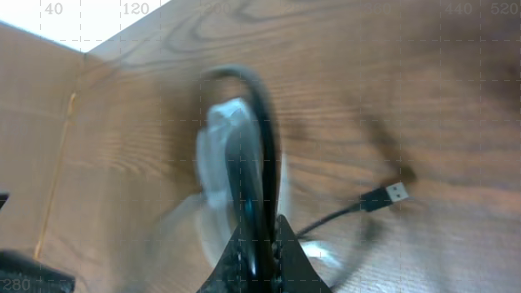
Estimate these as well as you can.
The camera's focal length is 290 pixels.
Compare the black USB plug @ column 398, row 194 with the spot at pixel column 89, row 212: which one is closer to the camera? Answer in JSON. {"answer": "black USB plug @ column 398, row 194"}
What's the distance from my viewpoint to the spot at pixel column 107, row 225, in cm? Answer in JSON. {"answer_cm": 56.5}
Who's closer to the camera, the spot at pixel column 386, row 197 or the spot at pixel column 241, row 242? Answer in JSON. {"answer": "spot at pixel column 241, row 242"}
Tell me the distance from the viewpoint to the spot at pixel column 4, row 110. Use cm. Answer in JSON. {"answer_cm": 75.7}
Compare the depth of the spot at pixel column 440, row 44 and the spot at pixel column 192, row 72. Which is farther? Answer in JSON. {"answer": "spot at pixel column 192, row 72"}
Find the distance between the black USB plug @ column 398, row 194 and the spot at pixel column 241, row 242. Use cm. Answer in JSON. {"answer_cm": 19.6}
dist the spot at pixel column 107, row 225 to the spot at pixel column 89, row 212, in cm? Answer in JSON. {"answer_cm": 10.1}
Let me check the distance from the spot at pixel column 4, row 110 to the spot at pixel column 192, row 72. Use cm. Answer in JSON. {"answer_cm": 65.3}
